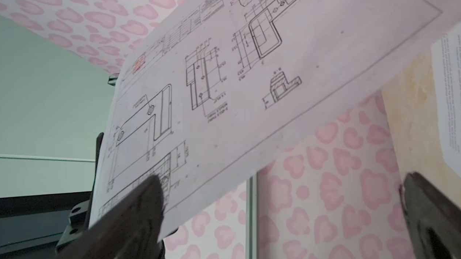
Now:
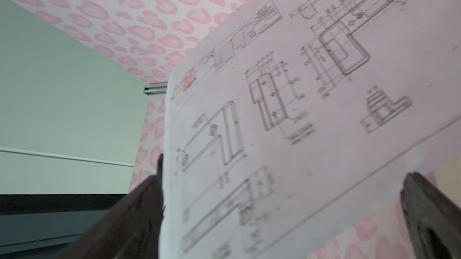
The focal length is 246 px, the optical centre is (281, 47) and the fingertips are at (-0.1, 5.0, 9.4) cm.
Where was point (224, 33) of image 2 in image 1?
[176, 20]
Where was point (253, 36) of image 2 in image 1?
[198, 23]
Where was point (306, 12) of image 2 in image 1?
[244, 0]
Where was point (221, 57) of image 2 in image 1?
[169, 43]
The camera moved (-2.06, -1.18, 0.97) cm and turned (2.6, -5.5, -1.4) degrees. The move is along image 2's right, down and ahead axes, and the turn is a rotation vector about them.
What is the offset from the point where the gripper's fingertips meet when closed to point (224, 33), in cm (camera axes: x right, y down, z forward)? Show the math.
In image 1: (176, 20)
Lens distortion: small
Without the rotation = (176, 20) rotated by (-2.6, 5.5, 1.4) degrees = (204, 30)
Shift in x = 204 - 224 = -20 px
Pixels from centre = 204 - 281 = -77 px
Depth = (focal length * move right - pixels from centre * move ahead) / shift = (246 * (-2.06) - (-77) * 0.97) / (-20) = (-506.76 - (-74.69)) / (-20) = -432.07 / (-20) = 21.6 cm
Right of the camera = (x - centre x) * depth / focal length = (224 - 281) * 21.6 / 246 = -5.0 cm
Down from the camera = (y - centre y) * depth / focal length = (33 - 47) * 21.6 / 246 = -1.2 cm
Offset = (right, down, depth) - fingertips = (-5.0, -1.2, 21.6) - (-0.1, 5.0, 9.4) = (-4.9, -6.2, 12.2) cm
Would closing now pinch that exact spot? no
